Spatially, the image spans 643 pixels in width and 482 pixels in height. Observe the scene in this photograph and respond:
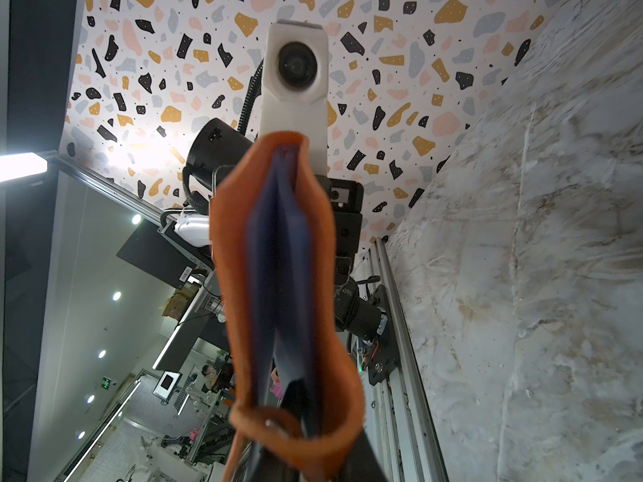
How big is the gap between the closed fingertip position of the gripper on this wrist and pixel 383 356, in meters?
0.389

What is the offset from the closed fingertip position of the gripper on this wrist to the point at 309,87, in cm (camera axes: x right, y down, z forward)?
(-0.4, -12.6, 4.9)

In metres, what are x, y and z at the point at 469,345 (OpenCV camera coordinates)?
(0.172, 0.113, 0.317)

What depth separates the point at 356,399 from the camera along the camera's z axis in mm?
69

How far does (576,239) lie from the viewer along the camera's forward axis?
0.265m

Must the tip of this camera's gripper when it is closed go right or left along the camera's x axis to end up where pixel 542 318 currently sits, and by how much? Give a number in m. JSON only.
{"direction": "right", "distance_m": 0.211}

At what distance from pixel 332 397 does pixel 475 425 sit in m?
0.275

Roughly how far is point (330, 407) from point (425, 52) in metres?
0.724

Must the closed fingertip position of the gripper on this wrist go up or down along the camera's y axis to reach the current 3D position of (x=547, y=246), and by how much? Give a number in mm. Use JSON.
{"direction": "up", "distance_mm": 45}

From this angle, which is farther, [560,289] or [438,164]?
[438,164]

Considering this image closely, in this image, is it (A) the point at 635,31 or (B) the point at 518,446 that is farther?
(A) the point at 635,31

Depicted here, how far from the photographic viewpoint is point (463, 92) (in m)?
0.624

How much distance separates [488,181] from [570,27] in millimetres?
267

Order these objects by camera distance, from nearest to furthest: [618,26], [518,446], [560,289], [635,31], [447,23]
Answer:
[518,446]
[560,289]
[635,31]
[618,26]
[447,23]

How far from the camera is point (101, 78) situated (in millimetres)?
708

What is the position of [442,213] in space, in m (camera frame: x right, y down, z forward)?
(0.231, -0.049, 0.519)

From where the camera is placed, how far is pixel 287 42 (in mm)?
133

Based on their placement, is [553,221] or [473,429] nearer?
[473,429]

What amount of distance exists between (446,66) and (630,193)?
49.1 cm

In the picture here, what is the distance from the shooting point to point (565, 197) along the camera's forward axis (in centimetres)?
29.9

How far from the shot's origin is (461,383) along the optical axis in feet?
0.997

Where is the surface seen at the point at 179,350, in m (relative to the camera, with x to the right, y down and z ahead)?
(-0.457, 0.329, 0.862)

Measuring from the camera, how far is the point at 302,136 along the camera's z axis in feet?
0.278

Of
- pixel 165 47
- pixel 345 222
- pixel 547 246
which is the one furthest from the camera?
pixel 165 47

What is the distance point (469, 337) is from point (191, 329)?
840 millimetres

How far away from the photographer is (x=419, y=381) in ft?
1.201

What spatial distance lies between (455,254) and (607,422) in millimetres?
257
